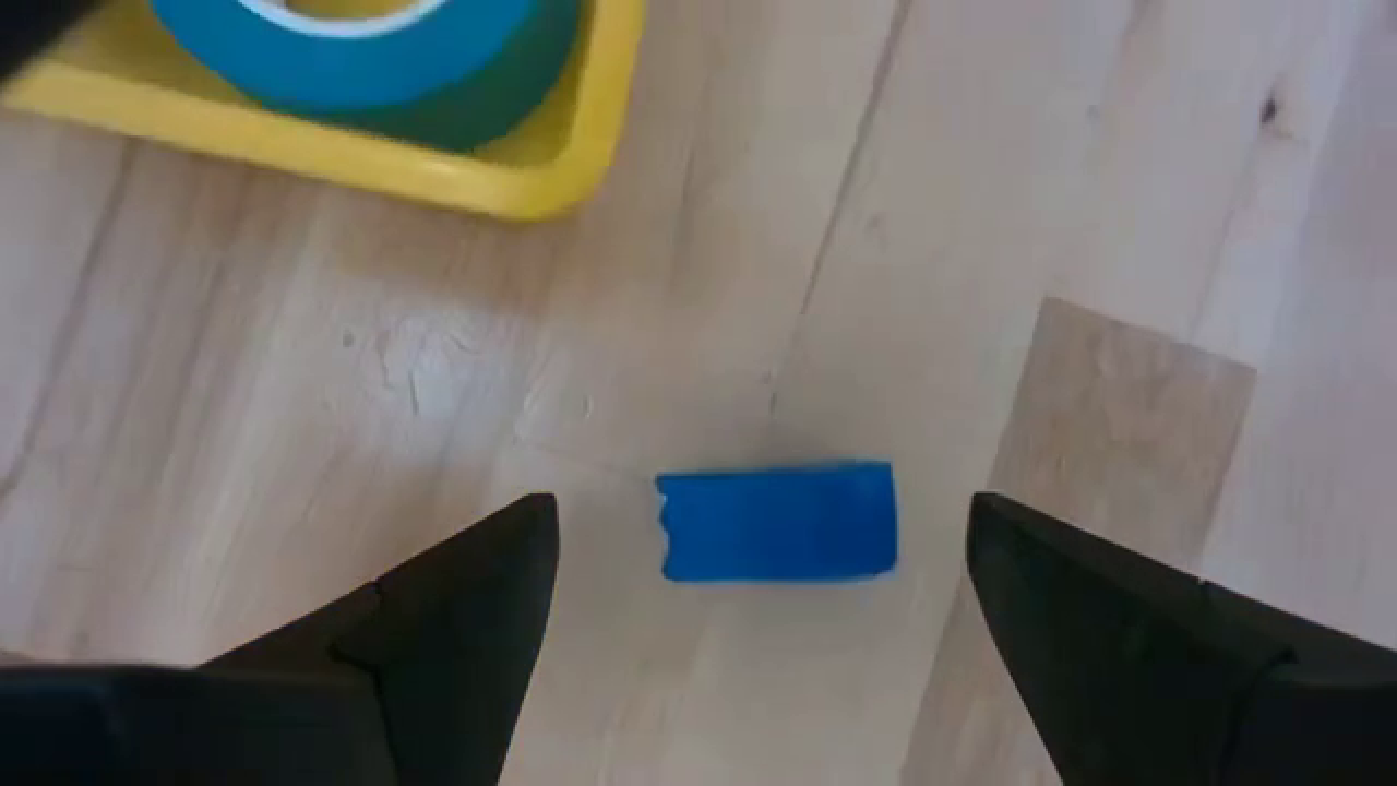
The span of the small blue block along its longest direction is 0.035 m.
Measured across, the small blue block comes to 0.017 m.
